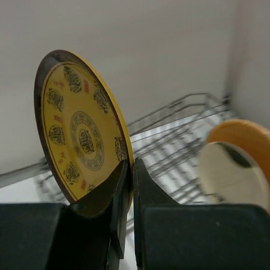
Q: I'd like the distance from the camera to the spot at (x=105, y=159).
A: 7.2in
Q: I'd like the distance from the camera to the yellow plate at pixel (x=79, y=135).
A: 8.1in
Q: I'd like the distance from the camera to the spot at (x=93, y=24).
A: 16.4in
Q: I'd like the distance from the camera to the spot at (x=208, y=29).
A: 19.5in
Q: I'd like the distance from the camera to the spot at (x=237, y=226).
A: 1.2in
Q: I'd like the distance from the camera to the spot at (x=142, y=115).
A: 23.3in
